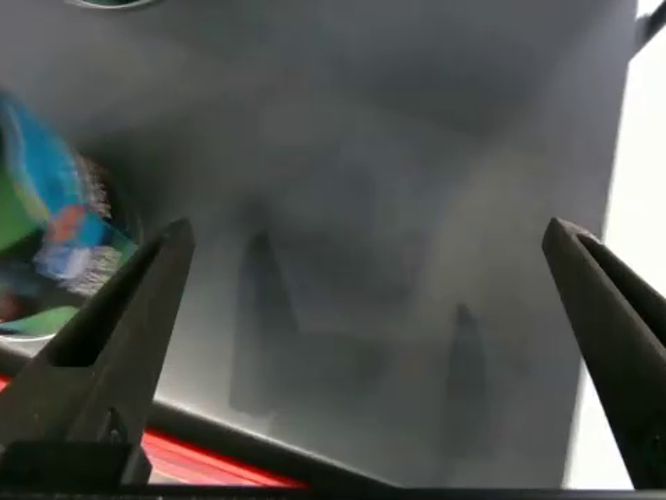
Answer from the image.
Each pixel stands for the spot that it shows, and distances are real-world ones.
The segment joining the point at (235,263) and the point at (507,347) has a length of 4.0 inches.
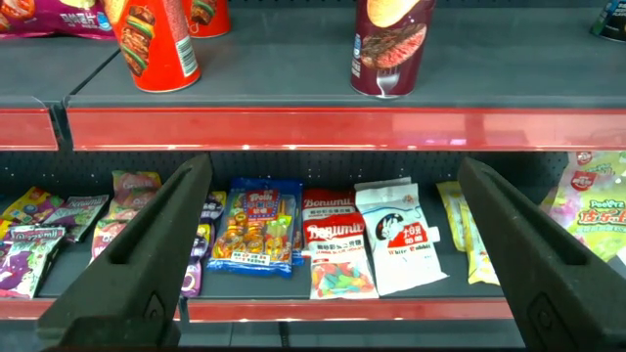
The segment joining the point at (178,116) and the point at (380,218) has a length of 18.3 inches.
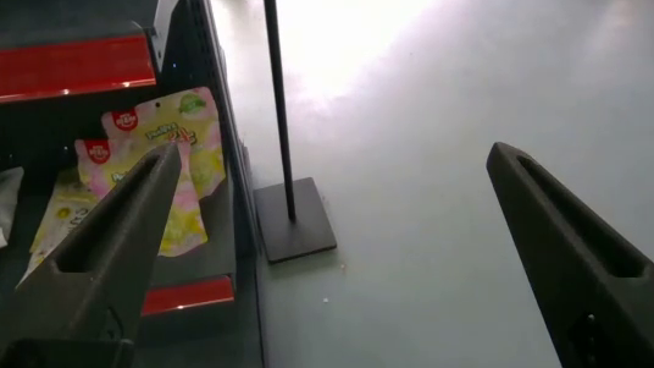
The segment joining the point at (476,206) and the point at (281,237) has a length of 26.6 inches.
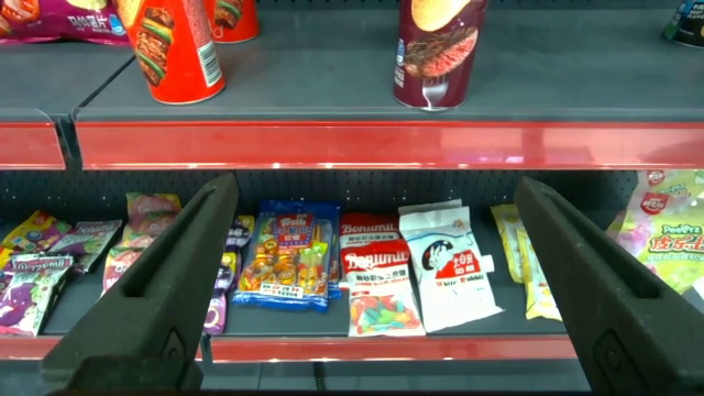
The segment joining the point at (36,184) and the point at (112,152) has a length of 24.8 inches.
